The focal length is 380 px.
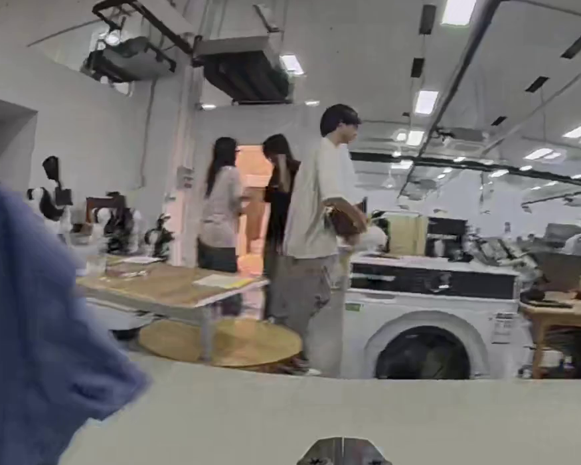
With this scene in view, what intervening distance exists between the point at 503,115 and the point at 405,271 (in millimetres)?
8349

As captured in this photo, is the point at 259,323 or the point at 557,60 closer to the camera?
the point at 259,323

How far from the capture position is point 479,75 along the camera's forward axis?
7612mm

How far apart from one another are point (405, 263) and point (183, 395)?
2.566 feet

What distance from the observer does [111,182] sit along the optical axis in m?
5.546

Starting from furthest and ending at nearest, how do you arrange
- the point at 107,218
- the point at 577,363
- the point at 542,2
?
the point at 542,2 → the point at 107,218 → the point at 577,363

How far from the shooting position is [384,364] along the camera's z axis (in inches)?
46.79

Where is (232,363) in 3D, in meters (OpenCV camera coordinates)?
(-0.232, 0.494, 1.379)

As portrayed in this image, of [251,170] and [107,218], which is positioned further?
[251,170]

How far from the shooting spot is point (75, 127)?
4808 mm

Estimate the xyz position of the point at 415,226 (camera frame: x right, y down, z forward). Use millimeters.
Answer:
(2389, -137, 7001)

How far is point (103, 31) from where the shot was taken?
5.126 meters

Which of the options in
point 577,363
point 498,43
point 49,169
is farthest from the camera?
point 498,43

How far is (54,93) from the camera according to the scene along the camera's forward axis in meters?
4.344

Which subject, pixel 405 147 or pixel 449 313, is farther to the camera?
pixel 405 147

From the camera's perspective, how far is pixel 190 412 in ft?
2.188

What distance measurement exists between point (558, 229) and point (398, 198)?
5.755 meters

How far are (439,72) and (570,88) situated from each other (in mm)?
2881

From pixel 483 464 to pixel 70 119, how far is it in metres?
5.791

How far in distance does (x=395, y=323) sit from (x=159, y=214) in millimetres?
5349

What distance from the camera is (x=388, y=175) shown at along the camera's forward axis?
25.405ft

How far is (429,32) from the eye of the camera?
668.9 centimetres

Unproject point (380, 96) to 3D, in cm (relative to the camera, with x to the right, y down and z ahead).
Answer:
(190.2, -302.2, 784.9)
